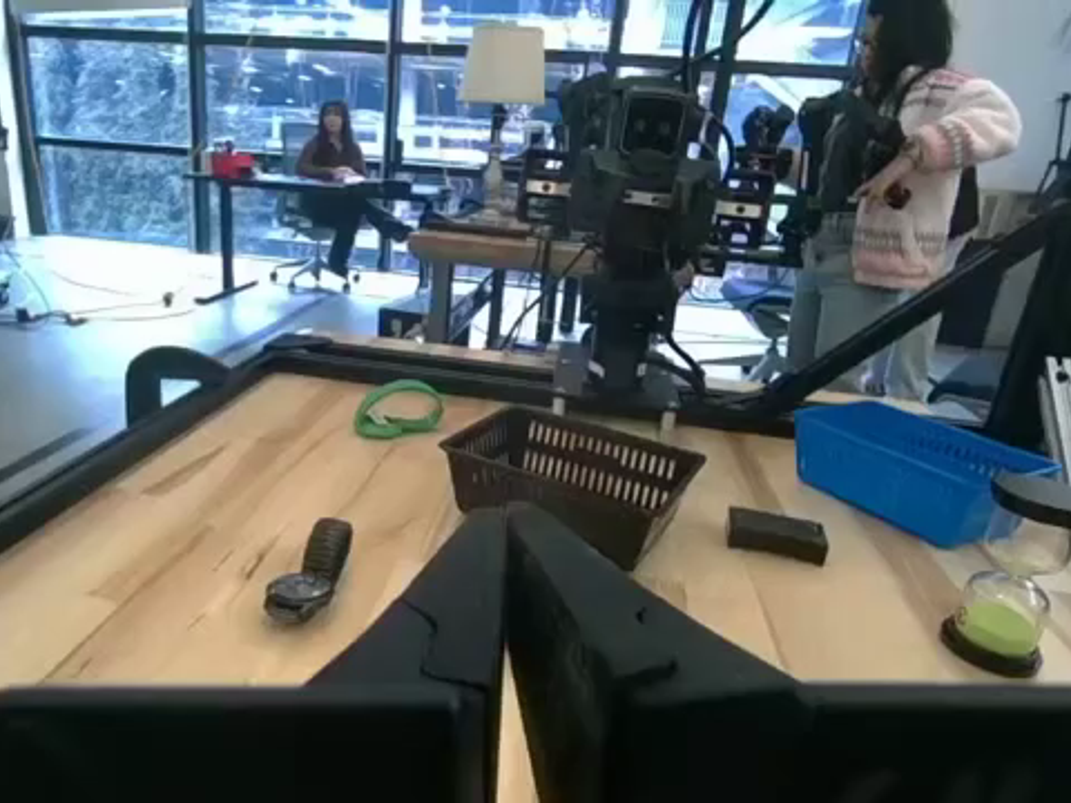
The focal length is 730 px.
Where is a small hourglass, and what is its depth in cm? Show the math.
Location: (1045, 514)
Endpoints: (978, 666), (1055, 481)
Span in pixels = √((1055 - 978)² + (666 - 481)²) = 200 px
Real span ≈ 11.0 cm
Depth = focal length × real span / span in pixels = 730 × 11.0 / 200 = 40.1 cm
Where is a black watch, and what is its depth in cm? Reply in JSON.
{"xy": [300, 592], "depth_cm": 38.5}
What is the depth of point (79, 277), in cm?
455.2
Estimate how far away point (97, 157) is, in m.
4.59
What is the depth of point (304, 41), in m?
4.11
